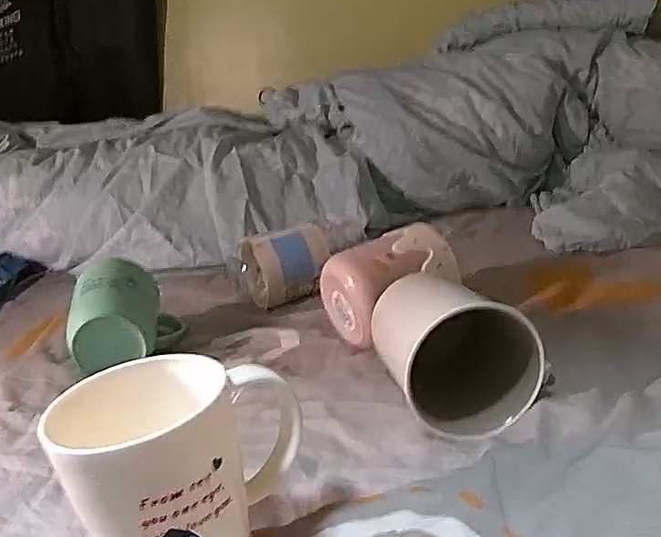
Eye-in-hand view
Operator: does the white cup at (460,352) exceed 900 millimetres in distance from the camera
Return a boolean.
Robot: false
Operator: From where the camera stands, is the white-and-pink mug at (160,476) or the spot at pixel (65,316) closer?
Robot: the white-and-pink mug at (160,476)
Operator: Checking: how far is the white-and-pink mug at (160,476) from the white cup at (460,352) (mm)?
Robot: around 250 millimetres
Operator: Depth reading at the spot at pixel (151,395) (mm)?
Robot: around 236 millimetres
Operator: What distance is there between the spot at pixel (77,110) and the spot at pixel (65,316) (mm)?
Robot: around 692 millimetres
